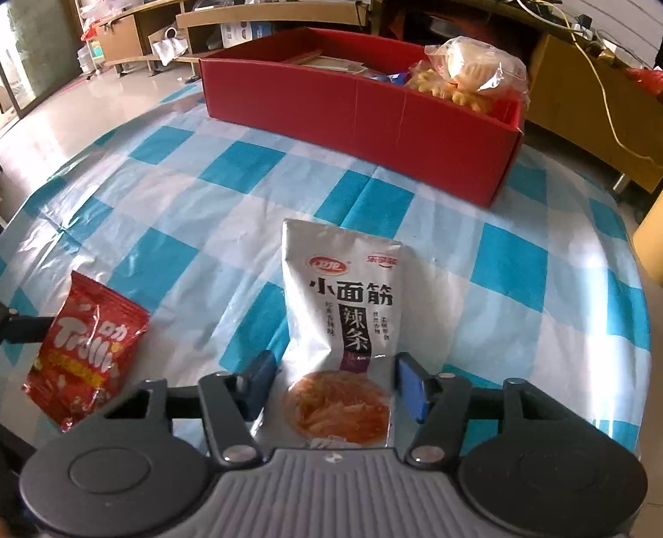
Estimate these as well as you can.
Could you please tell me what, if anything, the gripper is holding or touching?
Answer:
The gripper's jaws are around a silver-white packet with Chinese writing on it.
What is the Euclidean distance between the white spicy-strip packet seen at (343, 326) and the surface at (180, 130)? [cm]
Answer:
27.4
Work out how far the white spicy-strip packet seen at (343, 326) is from the camera's viewpoint. [cm]
Answer:
13.2
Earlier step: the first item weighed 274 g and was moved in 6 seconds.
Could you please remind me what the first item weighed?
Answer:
It weighed 274 g.
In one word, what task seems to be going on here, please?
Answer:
Packing
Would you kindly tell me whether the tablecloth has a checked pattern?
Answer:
Yes, the tablecloth has a checked pattern.
